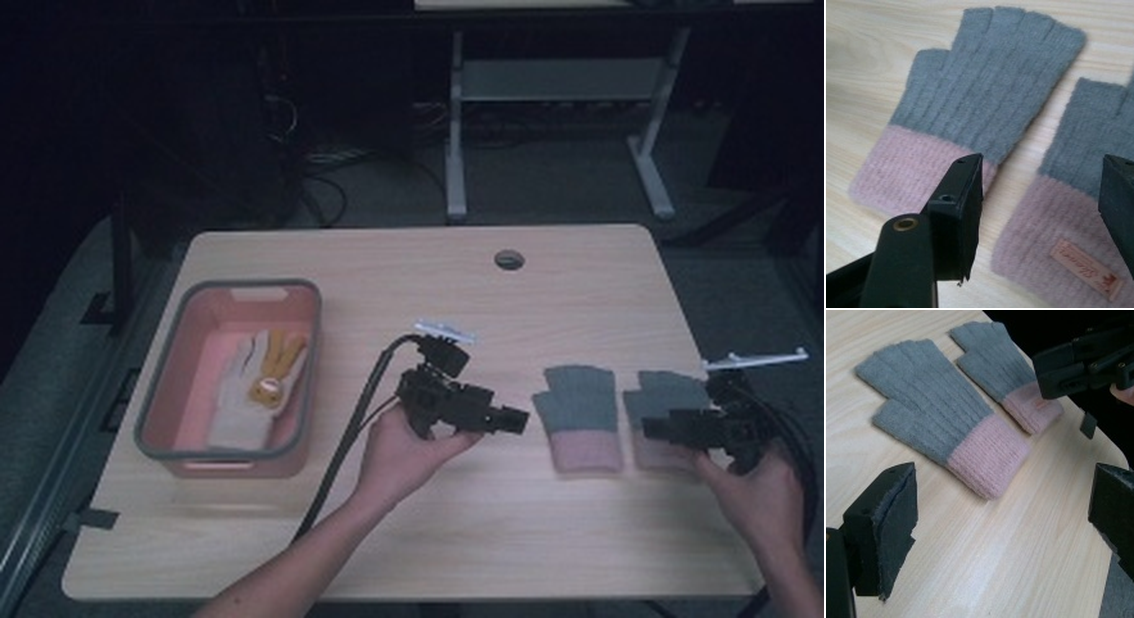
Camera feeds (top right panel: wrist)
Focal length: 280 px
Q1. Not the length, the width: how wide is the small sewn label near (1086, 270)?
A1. It measures about 1 cm.

